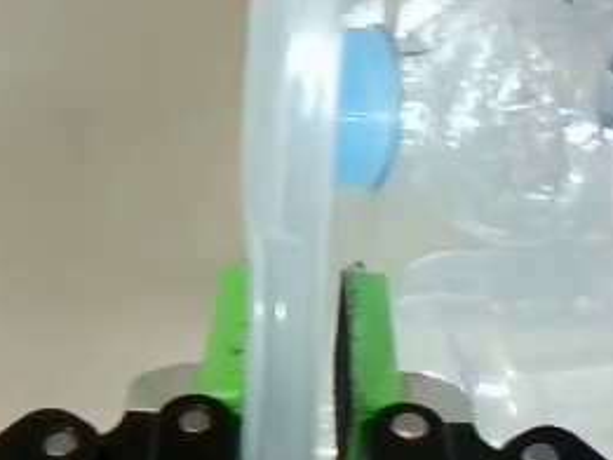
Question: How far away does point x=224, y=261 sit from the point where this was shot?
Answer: 38.2cm

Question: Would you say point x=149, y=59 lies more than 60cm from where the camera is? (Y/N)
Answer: N

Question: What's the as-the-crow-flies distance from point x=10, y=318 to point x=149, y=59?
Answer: 13.1cm

